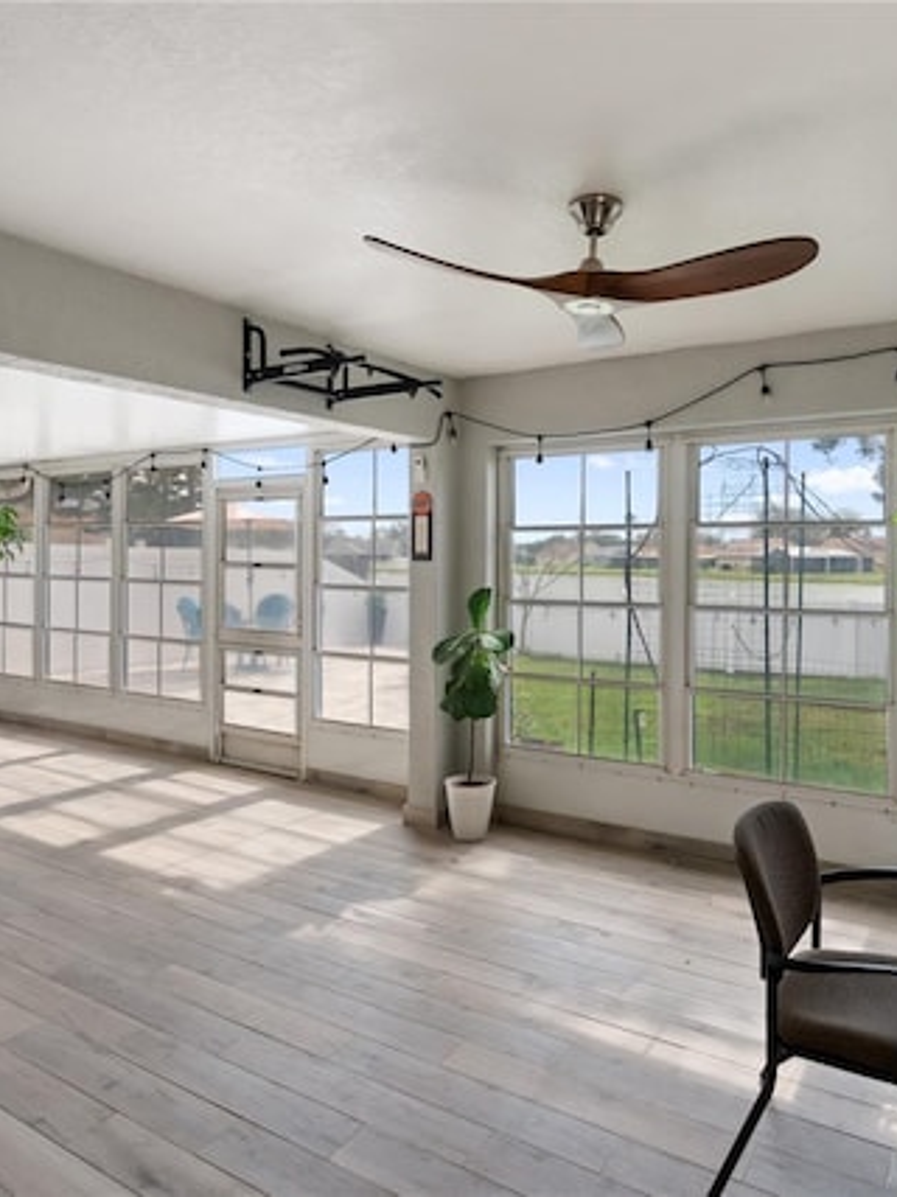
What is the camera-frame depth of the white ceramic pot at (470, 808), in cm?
439.1
